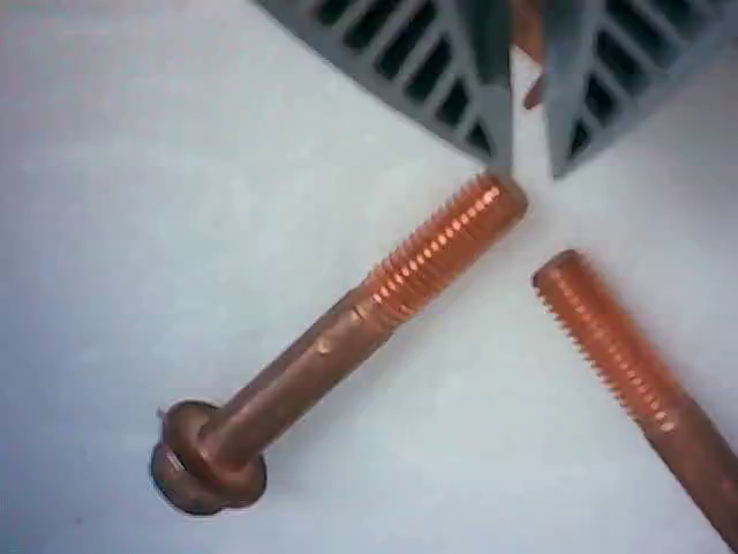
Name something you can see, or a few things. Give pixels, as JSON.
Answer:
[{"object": "headed bolt", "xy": [346, 335]}]

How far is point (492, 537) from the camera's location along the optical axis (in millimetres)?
151
